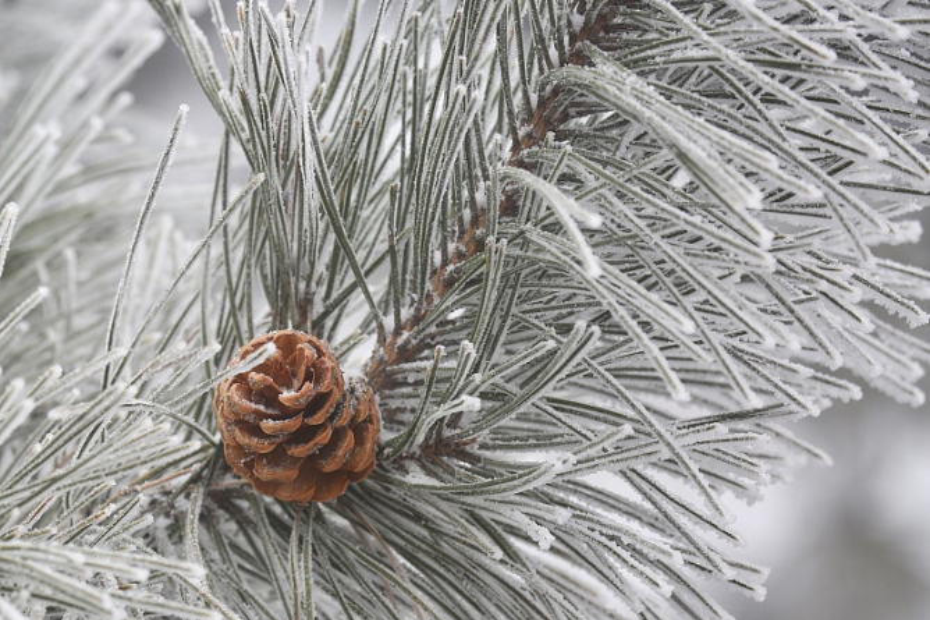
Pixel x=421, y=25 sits 40 cm from the camera.
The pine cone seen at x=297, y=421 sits 37 cm from the camera.
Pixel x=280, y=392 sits 37 cm from the camera.
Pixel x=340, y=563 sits 40 cm from the camera.
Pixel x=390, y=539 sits 40 cm from the camera.
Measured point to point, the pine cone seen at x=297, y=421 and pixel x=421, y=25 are 12 cm apart.
